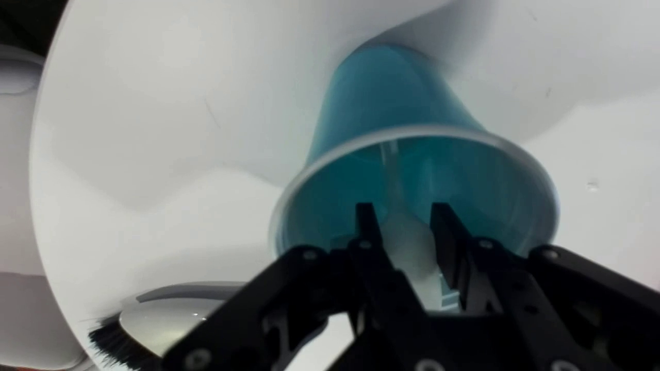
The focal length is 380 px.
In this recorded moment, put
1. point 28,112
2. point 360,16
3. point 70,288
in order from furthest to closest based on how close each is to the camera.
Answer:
1. point 28,112
2. point 70,288
3. point 360,16

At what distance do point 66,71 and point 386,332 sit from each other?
24.5 cm

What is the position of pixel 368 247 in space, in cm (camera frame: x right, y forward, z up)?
(1.2, 12.5, -2.0)

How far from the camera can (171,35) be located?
21.4cm

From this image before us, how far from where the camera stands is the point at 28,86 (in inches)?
20.86

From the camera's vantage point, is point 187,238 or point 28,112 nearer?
point 187,238

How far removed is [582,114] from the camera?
0.755ft

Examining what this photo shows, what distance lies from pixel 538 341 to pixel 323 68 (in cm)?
18.4

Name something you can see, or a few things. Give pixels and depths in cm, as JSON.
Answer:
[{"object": "pale spoon", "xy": [410, 245], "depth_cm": 15.9}]

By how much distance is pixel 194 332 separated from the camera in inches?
3.48

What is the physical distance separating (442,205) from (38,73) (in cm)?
61.4

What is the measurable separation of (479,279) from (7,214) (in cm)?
82.1

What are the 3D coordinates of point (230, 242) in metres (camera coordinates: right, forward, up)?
(-0.082, 0.302, -0.044)

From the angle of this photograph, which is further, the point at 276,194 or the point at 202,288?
the point at 202,288

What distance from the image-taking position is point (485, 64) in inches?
8.56

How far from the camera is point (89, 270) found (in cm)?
32.2

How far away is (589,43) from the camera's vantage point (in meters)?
0.21

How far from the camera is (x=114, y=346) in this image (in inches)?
13.77
